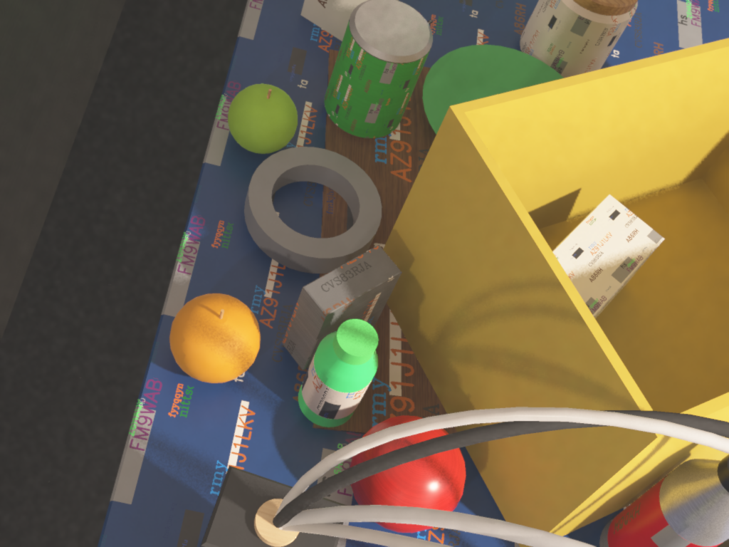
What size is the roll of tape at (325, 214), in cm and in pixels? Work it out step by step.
Actual size ≈ 11.2 cm
Opposite edges: (248, 189), (376, 231)
Size in the image = √((376 − 248)² + (231 − 189)²) = 135 px
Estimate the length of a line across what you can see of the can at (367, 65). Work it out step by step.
Actual size ≈ 7.2 cm
Opposite edges: (337, 55), (416, 81)
Size in the image = √((416 − 337)² + (81 − 55)²) = 83 px
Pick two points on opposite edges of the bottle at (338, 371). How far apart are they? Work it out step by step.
Actual size ≈ 4.4 cm
Opposite edges: (313, 359), (367, 386)
Size in the image = √((367 − 313)² + (386 − 359)²) = 60 px
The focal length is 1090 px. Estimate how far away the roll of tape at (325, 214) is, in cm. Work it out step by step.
Depth = focal length × actual size / size in the image = 1090 × 11.2 / 135 = 90.4 cm
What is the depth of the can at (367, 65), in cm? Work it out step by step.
Depth = focal length × actual size / size in the image = 1090 × 7.2 / 83 = 94.6 cm
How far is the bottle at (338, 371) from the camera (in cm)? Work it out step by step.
Depth = focal length × actual size / size in the image = 1090 × 4.4 / 60 = 79.9 cm
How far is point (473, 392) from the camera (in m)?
0.825
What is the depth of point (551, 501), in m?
0.769
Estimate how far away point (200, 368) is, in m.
0.799
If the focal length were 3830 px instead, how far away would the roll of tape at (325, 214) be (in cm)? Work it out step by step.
Depth = focal length × actual size / size in the image = 3830 × 11.2 / 135 = 317.7 cm
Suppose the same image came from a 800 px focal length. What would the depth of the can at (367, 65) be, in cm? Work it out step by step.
Depth = focal length × actual size / size in the image = 800 × 7.2 / 83 = 69.4 cm
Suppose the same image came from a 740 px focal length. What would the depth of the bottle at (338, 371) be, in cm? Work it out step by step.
Depth = focal length × actual size / size in the image = 740 × 4.4 / 60 = 54.3 cm
